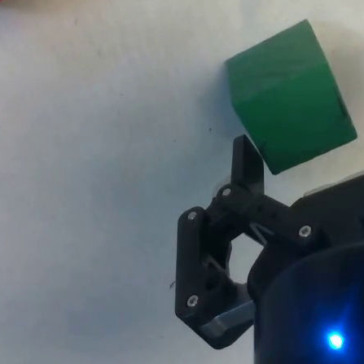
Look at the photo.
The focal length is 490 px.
**Ignore everything else; how wide is the green block located at (288,96)? (in inches) Tell me briefly.**
Best guess: 1.9 inches.

**Work out how far the green block located at (288,96) is from the camera's viewpoint. (in inches) Tell me briefly.**
9.3 inches, roughly.

